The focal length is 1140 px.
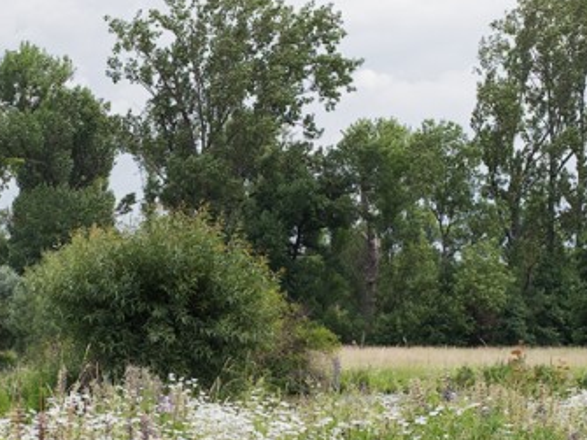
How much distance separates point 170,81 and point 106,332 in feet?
72.1

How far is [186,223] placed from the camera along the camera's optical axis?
1836 cm

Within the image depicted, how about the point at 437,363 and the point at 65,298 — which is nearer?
the point at 65,298

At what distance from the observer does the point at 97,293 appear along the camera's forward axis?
56.3 ft

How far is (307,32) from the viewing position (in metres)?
39.4

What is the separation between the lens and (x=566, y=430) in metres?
9.58

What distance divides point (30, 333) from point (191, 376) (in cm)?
510

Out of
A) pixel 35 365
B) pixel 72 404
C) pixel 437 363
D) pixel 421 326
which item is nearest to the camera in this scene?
pixel 72 404

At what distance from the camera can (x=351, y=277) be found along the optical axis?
1570 inches

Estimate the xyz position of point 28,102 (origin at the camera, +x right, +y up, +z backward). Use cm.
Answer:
(-1102, 490, -4662)

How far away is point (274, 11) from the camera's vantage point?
38.8 m

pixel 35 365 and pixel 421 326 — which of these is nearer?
pixel 35 365

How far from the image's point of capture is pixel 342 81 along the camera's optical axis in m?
39.9

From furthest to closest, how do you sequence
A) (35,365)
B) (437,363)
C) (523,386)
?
1. (437,363)
2. (35,365)
3. (523,386)

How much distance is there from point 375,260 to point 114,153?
10275mm

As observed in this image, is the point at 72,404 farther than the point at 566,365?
No

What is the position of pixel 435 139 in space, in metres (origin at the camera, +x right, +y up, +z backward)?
(4.78, 2.74, -39.70)

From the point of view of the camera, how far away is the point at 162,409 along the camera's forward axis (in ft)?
26.9

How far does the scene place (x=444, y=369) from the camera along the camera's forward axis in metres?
21.2

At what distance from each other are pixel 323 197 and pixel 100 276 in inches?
827

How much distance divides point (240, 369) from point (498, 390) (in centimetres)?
716

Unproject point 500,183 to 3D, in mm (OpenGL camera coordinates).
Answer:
(7022, 1246, -40073)

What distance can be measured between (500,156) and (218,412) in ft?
101
